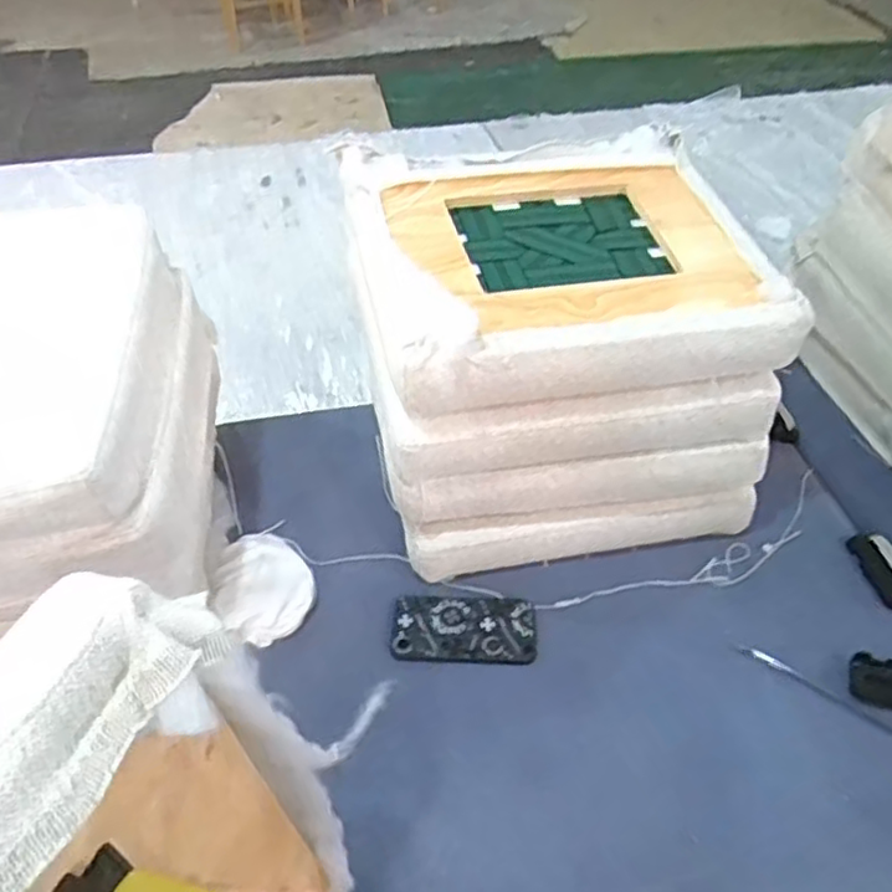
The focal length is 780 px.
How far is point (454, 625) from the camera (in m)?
0.893
